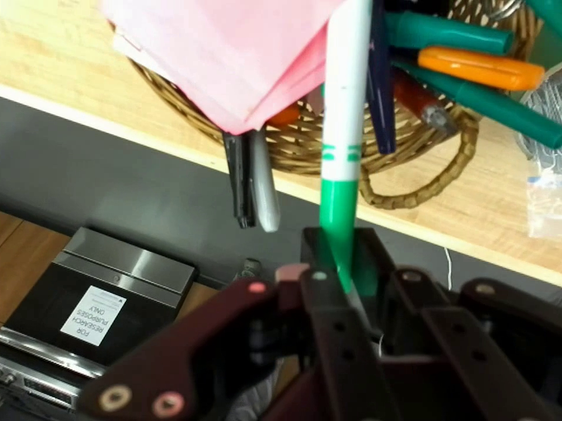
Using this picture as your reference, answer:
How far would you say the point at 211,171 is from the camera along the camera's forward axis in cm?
185.7

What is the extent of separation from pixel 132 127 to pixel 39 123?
6.018 feet

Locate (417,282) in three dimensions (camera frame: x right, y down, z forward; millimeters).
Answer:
(39, 21, 125)

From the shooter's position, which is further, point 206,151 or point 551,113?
point 206,151

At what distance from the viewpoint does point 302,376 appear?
9.1 centimetres

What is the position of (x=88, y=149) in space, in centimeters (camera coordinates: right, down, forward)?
(-90.0, -28.4, 197.5)

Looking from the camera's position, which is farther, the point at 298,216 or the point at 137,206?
the point at 137,206

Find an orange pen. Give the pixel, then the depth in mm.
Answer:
(480, 68), 150 mm

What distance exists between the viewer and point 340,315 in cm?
10.0

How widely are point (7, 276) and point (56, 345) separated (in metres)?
0.533

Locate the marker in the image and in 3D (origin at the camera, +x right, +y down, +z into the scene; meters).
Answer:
(344, 100), at (0.021, -0.037, 0.143)

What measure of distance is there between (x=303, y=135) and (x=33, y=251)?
8.496ft

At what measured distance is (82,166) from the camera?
6.846 ft

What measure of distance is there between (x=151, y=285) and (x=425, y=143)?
233.1cm

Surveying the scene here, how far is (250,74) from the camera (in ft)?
0.570

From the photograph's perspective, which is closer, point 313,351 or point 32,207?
point 313,351

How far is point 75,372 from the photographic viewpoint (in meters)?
1.978

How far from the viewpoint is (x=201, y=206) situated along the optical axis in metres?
2.059

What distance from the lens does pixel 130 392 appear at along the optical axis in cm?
8.1

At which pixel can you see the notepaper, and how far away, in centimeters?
[234, 59], 17.3 centimeters
